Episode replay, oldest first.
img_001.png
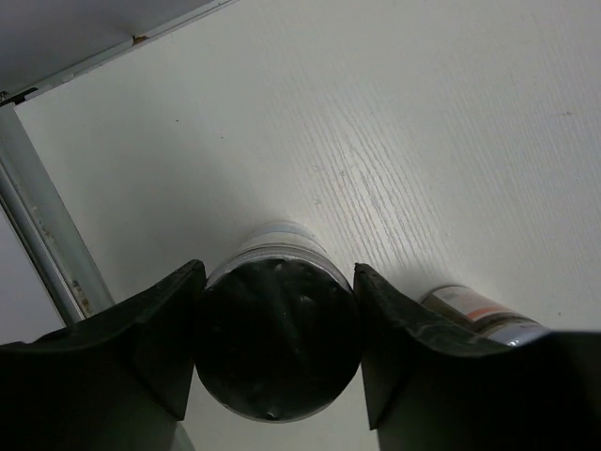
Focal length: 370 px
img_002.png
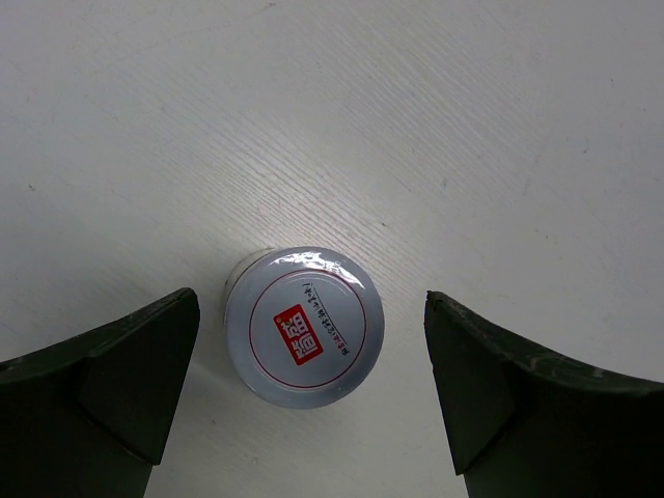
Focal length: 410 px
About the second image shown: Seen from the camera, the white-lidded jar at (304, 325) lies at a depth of 5.9 in.
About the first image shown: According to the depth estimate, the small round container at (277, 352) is 4.5 in from the camera.
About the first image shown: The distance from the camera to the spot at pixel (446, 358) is 2.4 in.
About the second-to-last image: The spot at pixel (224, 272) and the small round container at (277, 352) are 1.2 in apart.
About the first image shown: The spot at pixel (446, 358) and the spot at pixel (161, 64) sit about 10.3 in from each other.
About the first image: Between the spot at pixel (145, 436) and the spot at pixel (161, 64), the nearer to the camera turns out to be the spot at pixel (145, 436).
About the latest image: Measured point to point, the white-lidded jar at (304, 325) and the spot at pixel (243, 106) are 5.8 in apart.
